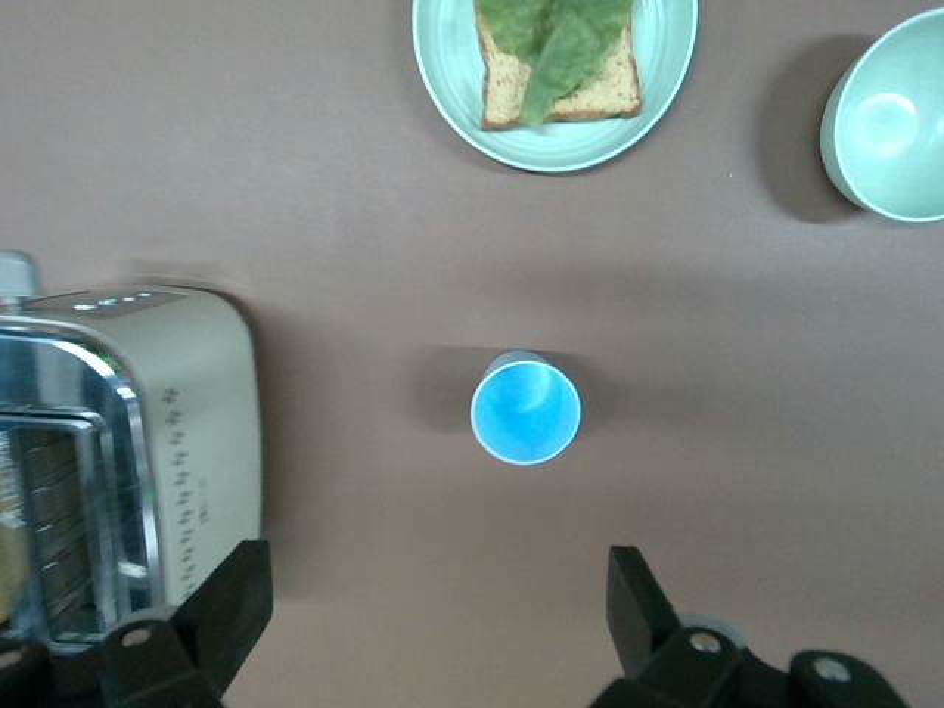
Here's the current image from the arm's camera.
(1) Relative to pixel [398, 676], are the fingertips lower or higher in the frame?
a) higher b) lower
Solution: a
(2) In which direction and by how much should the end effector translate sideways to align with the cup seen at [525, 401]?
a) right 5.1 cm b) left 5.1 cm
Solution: a
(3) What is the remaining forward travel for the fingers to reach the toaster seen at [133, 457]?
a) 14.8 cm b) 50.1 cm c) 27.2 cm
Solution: a
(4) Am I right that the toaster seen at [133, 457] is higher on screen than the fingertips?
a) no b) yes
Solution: b
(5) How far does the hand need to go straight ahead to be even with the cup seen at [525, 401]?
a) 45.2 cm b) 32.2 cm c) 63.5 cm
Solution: b
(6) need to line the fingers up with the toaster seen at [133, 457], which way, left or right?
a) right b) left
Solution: b
